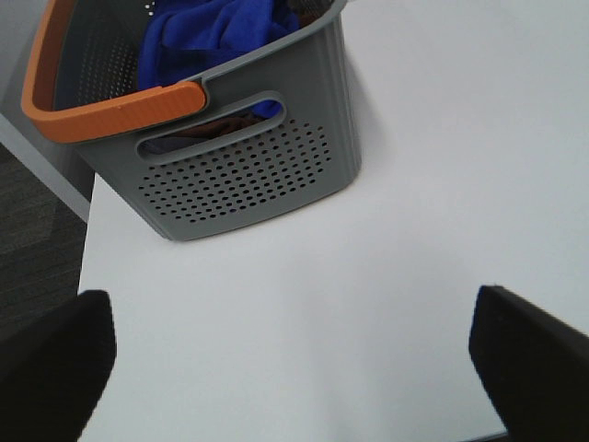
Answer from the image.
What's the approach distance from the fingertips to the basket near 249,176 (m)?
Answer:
0.286 m
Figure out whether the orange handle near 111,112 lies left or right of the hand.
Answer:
Left
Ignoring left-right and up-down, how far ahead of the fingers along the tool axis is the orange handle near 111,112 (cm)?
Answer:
22.0 cm
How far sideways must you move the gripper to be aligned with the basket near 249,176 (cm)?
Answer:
3.4 cm to the left
